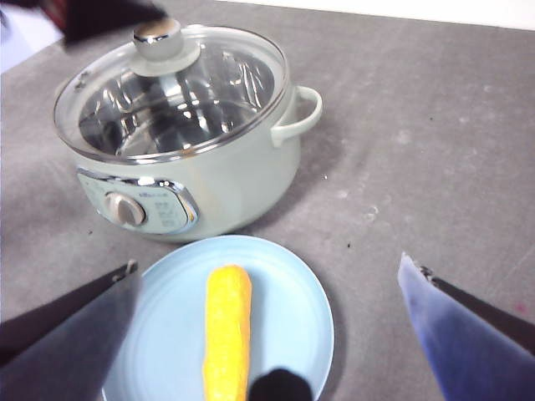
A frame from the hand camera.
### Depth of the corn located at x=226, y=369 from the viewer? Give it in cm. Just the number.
29.4

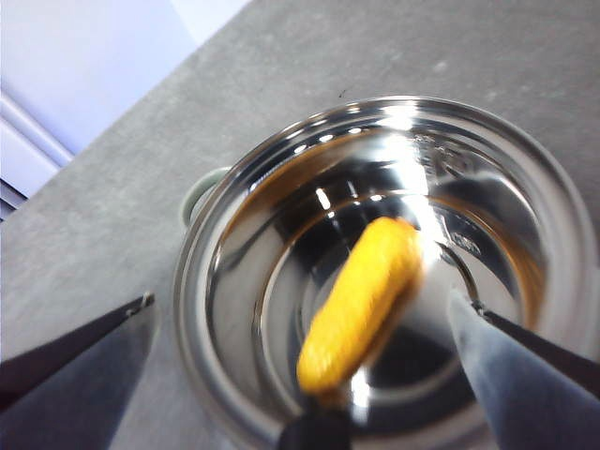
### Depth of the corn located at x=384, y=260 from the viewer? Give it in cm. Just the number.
28.3

